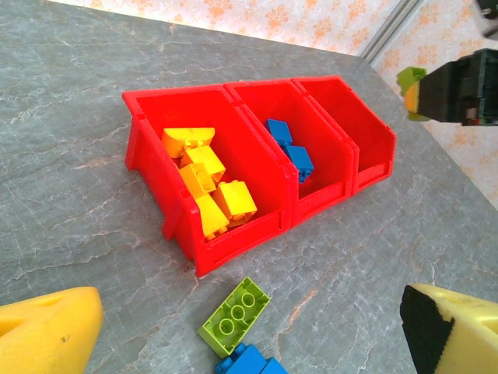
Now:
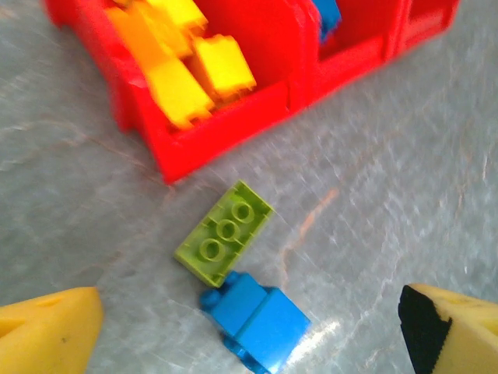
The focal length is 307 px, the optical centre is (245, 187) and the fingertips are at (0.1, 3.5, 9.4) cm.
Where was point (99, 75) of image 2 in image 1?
[154, 201]
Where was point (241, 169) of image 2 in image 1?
[246, 271]
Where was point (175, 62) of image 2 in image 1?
[207, 196]
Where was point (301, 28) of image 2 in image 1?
[286, 177]
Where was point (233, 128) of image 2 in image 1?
[243, 240]
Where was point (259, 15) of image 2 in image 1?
[260, 170]
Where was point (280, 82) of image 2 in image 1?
[274, 211]
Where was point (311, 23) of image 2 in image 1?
[292, 175]
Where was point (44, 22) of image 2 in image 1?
[124, 168]
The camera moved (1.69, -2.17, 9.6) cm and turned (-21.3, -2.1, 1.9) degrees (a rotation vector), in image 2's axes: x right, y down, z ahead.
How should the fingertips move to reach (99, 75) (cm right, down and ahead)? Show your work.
In image 1: (154, 201)
Lens distortion: small
Without the rotation = (154, 201) rotated by (21.3, 2.1, -1.9) degrees = (160, 87)
Shift in x = 160 - 99 = 61 px
Pixels from centre = 160 - 245 = -85 px
Depth = (focal length · move right - pixels from centre · move ahead) / shift = (307 · 1.69 - (-85) · 9.6) / 61 = (518.83 - (-816)) / 61 = 1334.83 / 61 = 21.9 cm
Right of the camera = (x - centre x) · depth / focal length = (99 - 245) · 21.9 / 307 = -10.4 cm
Down from the camera = (y - centre y) · depth / focal length = (75 - 187) · 21.9 / 307 = -8.0 cm
From the fingertips = (right, down, depth) - fingertips = (-10.4, -8.0, 21.9) - (0.1, 3.5, 9.4) = (-10.5, -11.5, 12.5) cm
Would closing now pinch that exact spot? no
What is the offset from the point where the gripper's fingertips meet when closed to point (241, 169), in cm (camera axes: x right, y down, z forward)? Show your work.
In image 1: (246, 271)
Lens distortion: small
Without the rotation = (246, 271) rotated by (21.3, 2.1, -1.9) degrees = (258, 155)
Shift in x = 258 - 241 = 17 px
Pixels from centre = 258 - 245 = 13 px
Depth = (focal length · move right - pixels from centre · move ahead) / shift = (307 · 1.69 - 13 · 9.6) / 17 = (518.83 - 124.8) / 17 = 394.03 / 17 = 23.2 cm
Right of the camera = (x - centre x) · depth / focal length = (241 - 245) · 23.2 / 307 = -0.3 cm
Down from the camera = (y - centre y) · depth / focal length = (169 - 187) · 23.2 / 307 = -1.4 cm
From the fingertips = (right, down, depth) - fingertips = (-0.3, -1.4, 23.2) - (0.1, 3.5, 9.4) = (-0.4, -4.9, 13.8) cm
Would closing now pinch that exact spot? no
